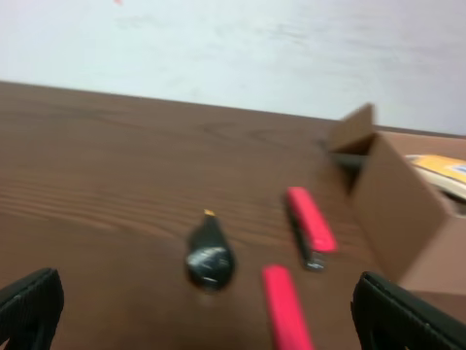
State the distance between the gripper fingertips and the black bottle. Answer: 0.189 metres
